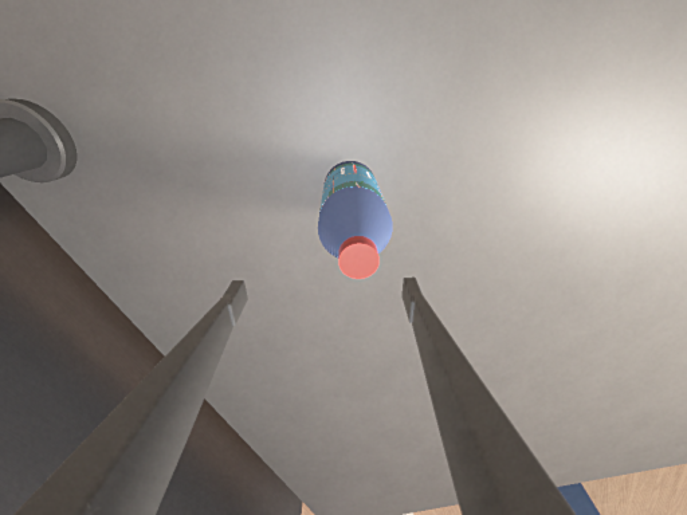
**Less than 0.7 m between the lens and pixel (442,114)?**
yes

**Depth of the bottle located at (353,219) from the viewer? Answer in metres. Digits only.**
0.239

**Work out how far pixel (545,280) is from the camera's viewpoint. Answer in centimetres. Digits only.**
46.4

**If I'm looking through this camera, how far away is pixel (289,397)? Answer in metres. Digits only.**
0.593

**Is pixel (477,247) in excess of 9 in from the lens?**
yes

